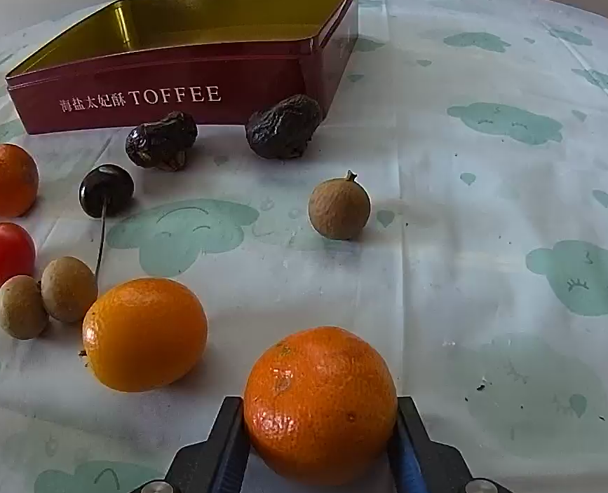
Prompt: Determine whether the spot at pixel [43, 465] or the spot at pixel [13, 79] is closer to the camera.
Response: spot at pixel [43, 465]

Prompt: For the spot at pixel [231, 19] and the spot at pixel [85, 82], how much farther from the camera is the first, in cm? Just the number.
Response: 11.1

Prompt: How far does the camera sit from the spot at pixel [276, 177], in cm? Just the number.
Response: 20.5

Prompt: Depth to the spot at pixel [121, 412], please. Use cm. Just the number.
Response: 12.9

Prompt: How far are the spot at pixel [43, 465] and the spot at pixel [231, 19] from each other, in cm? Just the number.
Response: 36.3

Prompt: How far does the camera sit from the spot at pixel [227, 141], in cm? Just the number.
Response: 23.1

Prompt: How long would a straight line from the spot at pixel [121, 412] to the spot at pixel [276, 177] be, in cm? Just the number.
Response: 12.6

